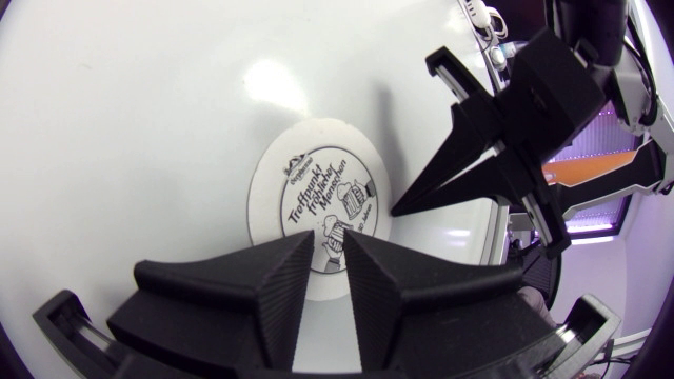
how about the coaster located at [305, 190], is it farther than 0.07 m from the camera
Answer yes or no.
yes

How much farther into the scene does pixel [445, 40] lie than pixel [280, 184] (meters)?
0.213 m

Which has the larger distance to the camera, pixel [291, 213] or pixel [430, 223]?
pixel [430, 223]

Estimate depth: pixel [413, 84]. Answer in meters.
0.208 m

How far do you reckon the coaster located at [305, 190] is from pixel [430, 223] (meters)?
0.140 m

